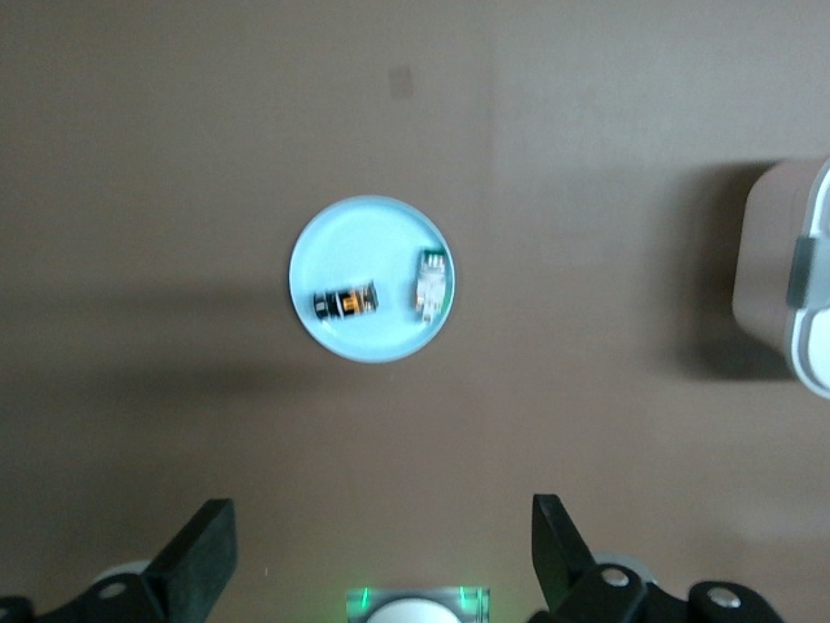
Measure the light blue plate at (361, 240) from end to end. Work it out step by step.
Real size ≈ 18.7 cm
Edges: (372, 196), (372, 361)
Apparent size = 361 − 196 = 165 px
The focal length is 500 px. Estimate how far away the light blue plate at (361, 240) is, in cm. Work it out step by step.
Distance = focal length × real size ÷ apparent size = 500 × 18.7 ÷ 165 = 56.7 cm
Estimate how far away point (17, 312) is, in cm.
58.9
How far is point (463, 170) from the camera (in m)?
0.550
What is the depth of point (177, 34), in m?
0.517
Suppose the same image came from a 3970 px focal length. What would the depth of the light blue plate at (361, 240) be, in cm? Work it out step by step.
Distance = focal length × real size ÷ apparent size = 3970 × 18.7 ÷ 165 = 449.9 cm
